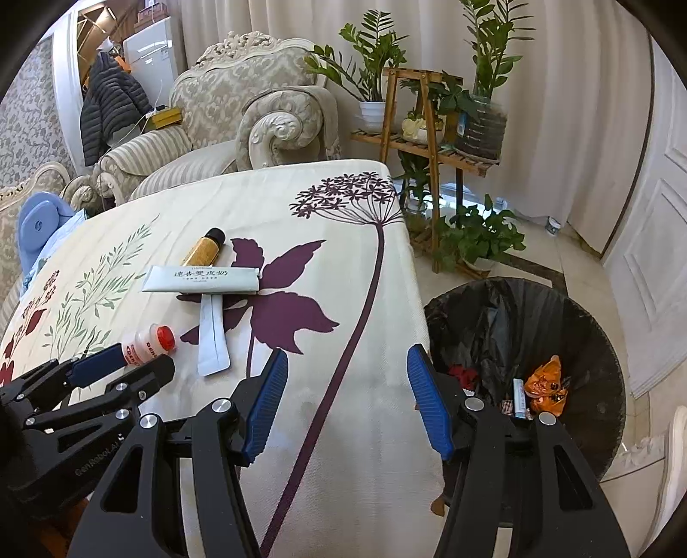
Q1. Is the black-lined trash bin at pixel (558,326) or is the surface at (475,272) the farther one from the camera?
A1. surface at (475,272)

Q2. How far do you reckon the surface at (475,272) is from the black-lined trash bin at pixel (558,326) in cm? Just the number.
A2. 70.4

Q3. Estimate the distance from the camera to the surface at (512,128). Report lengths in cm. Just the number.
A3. 98.8

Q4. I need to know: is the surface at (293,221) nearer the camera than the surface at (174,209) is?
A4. Yes.

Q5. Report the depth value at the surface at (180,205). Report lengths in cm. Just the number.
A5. 31.3

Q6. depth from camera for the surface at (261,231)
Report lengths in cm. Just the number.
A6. 24.0

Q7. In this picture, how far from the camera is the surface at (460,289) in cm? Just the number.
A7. 27.5

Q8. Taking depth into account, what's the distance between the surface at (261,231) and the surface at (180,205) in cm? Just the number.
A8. 18.5

